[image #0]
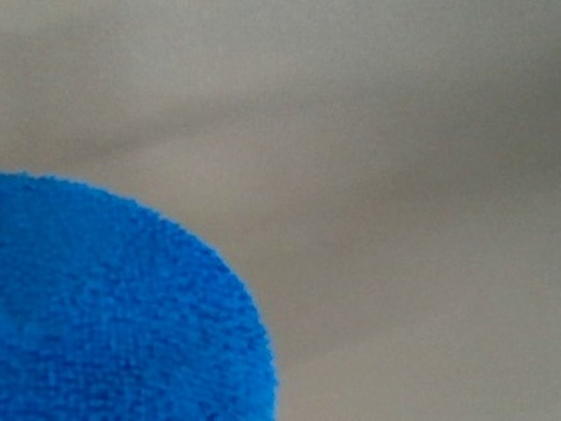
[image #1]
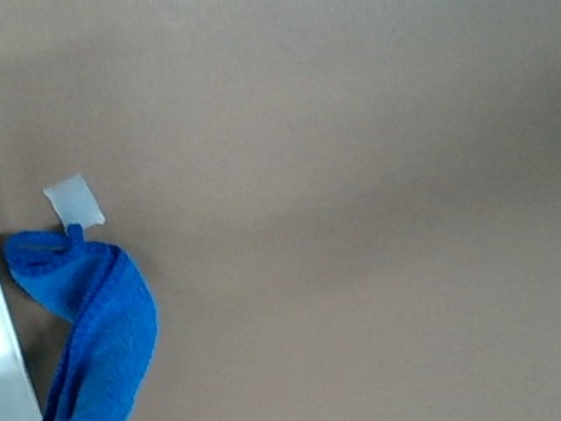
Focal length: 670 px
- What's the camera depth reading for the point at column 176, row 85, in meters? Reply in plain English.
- The camera is separated from the point at column 176, row 85 by 0.270 meters.
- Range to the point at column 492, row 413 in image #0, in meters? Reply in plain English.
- The point at column 492, row 413 in image #0 sits 0.378 meters from the camera.
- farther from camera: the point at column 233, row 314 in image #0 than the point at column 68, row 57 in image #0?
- no
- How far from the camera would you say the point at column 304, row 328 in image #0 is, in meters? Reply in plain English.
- Along the camera's viewing axis, the point at column 304, row 328 in image #0 is 0.316 meters out.
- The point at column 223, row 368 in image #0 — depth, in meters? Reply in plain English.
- The point at column 223, row 368 in image #0 is at a depth of 0.101 meters.
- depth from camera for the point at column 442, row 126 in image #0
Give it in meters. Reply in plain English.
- From the lens, the point at column 442, row 126 in image #0 is about 0.316 meters away.
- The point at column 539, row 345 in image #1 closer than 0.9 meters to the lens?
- yes
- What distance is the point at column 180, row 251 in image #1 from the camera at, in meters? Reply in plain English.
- The point at column 180, row 251 in image #1 is at a depth of 0.287 meters.
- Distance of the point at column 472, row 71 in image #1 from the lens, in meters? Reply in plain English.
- The camera is separated from the point at column 472, row 71 in image #1 by 0.320 meters.
